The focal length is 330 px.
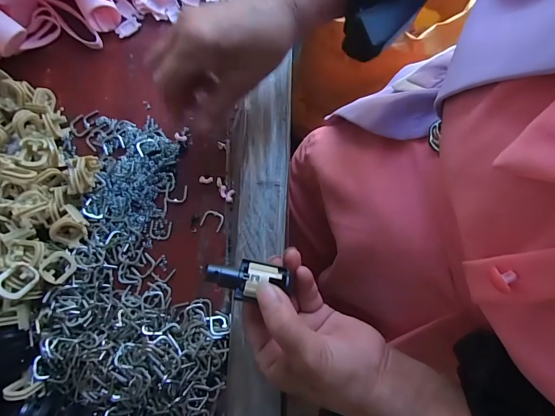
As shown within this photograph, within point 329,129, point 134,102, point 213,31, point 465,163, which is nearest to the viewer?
point 465,163

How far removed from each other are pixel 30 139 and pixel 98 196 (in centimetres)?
7.1

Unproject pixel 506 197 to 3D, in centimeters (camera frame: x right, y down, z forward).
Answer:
(10.3, -0.5, 15.1)

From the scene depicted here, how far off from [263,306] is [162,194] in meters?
0.159

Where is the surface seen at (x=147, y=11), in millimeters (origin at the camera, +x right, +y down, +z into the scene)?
(-131, -198, 334)

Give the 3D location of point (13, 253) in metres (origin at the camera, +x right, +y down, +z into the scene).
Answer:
(-0.203, 0.035, 0.255)

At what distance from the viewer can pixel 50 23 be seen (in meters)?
0.327

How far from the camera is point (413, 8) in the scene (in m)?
0.264

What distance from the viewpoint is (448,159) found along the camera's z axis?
18.8 cm

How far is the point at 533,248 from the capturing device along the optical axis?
148 millimetres

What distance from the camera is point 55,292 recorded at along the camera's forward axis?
0.863ft

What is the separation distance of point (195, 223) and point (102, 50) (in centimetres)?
20.3

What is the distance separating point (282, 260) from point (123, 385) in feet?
0.522

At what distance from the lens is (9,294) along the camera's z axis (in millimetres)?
240

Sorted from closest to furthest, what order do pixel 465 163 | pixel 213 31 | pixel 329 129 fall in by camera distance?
pixel 465 163, pixel 213 31, pixel 329 129

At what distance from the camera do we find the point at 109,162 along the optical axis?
303mm

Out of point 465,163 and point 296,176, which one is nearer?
point 465,163

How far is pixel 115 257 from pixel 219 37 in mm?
199

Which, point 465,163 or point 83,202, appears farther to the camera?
point 83,202

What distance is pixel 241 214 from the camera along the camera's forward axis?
0.282 meters

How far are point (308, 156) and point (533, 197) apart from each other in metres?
0.277

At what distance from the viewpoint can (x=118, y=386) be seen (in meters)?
0.251

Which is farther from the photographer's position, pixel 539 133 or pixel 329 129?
pixel 329 129
